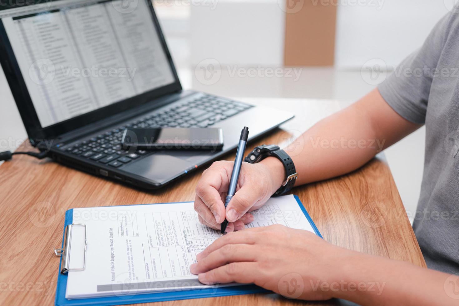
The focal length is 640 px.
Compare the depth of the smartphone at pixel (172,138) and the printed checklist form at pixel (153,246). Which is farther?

Looks like the smartphone.

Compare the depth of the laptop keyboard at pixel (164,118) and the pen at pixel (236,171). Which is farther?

Looks like the laptop keyboard.

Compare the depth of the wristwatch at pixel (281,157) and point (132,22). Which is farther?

Looks like point (132,22).

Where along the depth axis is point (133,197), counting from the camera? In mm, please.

Approximately 798mm.

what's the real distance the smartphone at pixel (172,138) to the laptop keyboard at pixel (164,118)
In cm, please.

Somewhere around 10.5cm.

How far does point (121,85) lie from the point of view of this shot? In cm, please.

It's 98.9cm away.

